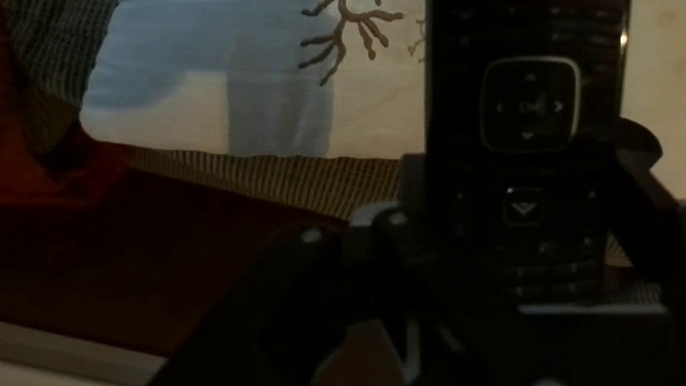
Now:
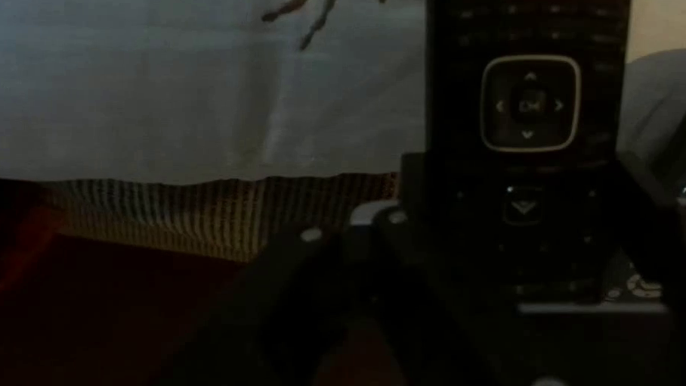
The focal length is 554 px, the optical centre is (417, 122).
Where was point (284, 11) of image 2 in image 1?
[312, 63]
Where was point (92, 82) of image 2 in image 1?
[196, 98]
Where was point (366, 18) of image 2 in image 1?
[361, 69]
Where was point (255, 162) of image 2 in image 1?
[288, 147]
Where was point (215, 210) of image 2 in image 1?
[254, 168]
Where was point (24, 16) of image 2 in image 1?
[160, 57]
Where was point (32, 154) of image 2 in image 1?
[157, 135]
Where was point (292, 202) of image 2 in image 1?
[306, 167]
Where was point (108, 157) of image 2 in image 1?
[201, 140]
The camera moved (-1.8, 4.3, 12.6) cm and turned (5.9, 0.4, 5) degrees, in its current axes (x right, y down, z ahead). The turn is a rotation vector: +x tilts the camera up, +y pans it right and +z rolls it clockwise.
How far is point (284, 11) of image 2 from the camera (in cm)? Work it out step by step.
Match in image 1: (312, 63)
Lens distortion: small
With the camera's turn undone = (312, 63) rotated by (-5.9, -0.4, -5) degrees = (306, 130)
Parallax in y = 130 - 11 = 119 px
Pixels from centre = 130 - 122 = 8 px
Depth = (focal length * move down - pixels from centre * move ahead) / parallax = (554 * 4.3 - 8 * 12.6) / 119 = (2382.2 - 100.8) / 119 = 2281.4 / 119 = 19.2 cm
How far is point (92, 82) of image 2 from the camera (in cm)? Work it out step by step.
Match in image 1: (196, 98)
Lens distortion: small
With the camera's turn undone = (196, 98) rotated by (-5.9, -0.4, -5) degrees = (192, 175)
Parallax in x = 192 - 92 = 100 px
Pixels from centre = 192 - 417 = -225 px
Depth = (focal length * move right - pixels from centre * move ahead) / parallax = (554 * (-1.8) - (-225) * 12.6) / 100 = (-997.2 - (-2835)) / 100 = 1837.8 / 100 = 18.4 cm
